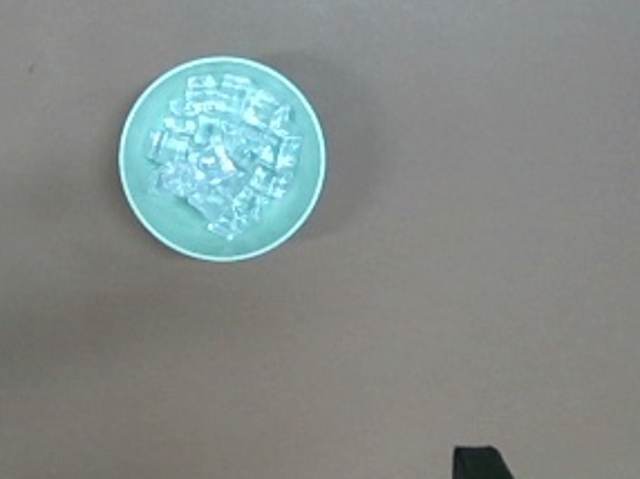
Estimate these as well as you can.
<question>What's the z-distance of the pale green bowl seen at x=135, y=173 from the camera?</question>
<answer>0.581 metres or so.</answer>
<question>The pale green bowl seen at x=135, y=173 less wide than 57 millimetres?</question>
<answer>no</answer>
